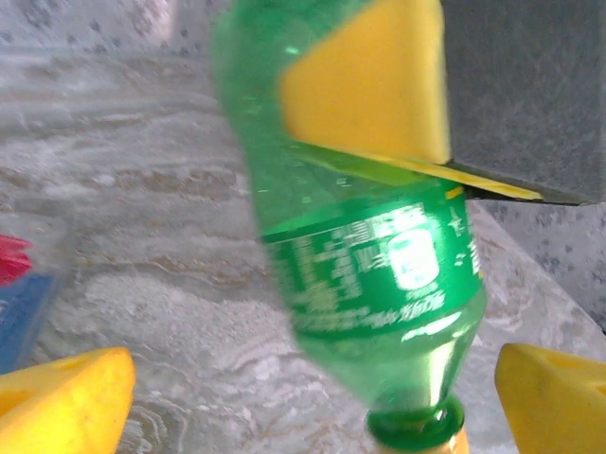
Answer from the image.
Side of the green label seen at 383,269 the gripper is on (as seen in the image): left
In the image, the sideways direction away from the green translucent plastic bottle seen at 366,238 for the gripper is left.
